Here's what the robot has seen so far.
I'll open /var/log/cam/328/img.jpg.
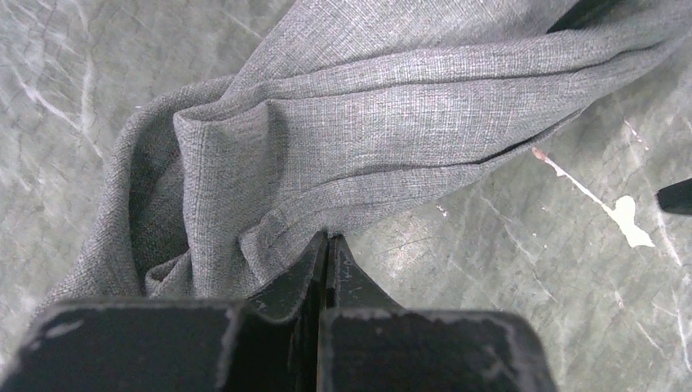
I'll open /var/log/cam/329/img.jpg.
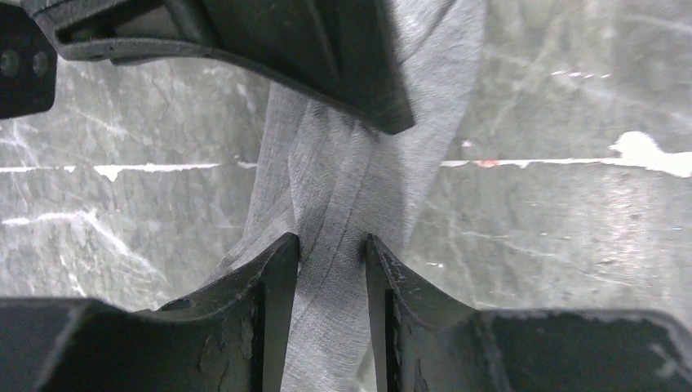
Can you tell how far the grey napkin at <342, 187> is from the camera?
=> 16.4 centimetres
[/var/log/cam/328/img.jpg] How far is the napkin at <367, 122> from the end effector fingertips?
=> 5.2 centimetres
